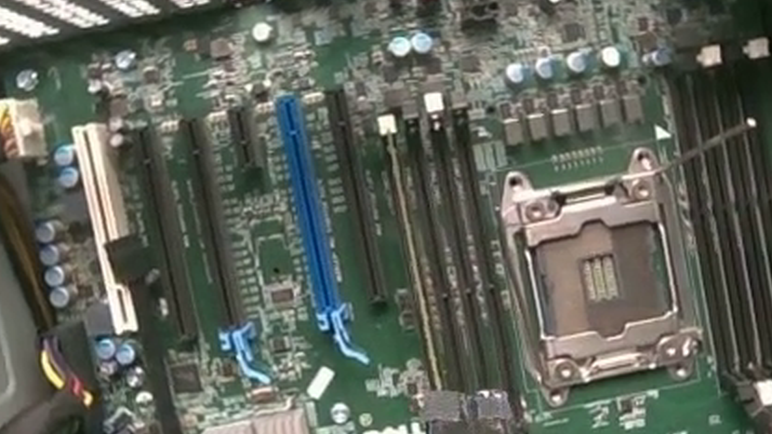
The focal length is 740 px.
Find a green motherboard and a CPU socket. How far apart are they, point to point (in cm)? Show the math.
Green motherboard: at (523, 92), depth ≈ 31.3 cm
CPU socket: at (594, 250), depth ≈ 31.4 cm
Gap in the image plane ≈ 7.4 cm
Depth gap = 31.4 - 31.3 = 0.1 cm
Total distance = √(gap in the image plane² + depth gap²) = √(7.4² + 0.1²) = 7.4 cm
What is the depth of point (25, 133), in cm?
28.6
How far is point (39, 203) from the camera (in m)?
0.308
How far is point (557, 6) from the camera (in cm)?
31.2
